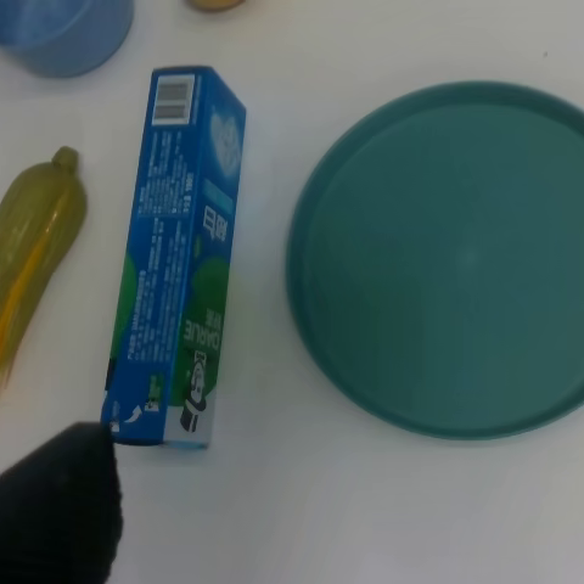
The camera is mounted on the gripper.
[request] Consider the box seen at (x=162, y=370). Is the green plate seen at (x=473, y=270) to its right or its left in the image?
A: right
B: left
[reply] A
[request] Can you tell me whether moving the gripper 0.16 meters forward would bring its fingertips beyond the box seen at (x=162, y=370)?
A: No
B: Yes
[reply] A
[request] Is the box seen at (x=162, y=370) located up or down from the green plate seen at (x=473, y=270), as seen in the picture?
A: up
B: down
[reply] B
